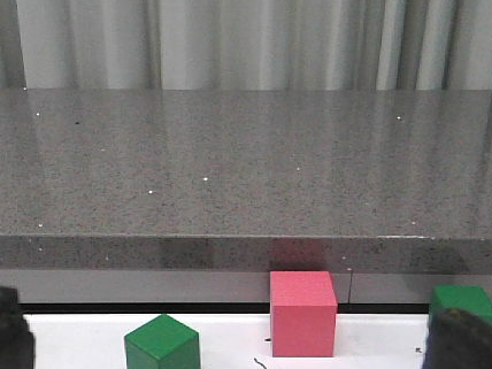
**Question:** What does the red cube located at (301, 294) measure across?
A: 3 centimetres B: 6 centimetres
**Answer:** B

**Question:** Measure how far the green cube located at (163, 355) and the red cube located at (301, 294) are from each other.
A: 14 centimetres B: 28 centimetres C: 7 centimetres D: 4 centimetres
**Answer:** A

